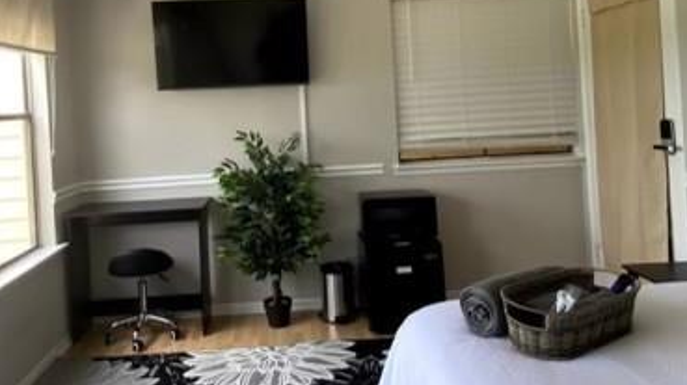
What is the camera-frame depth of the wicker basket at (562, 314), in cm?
142.9
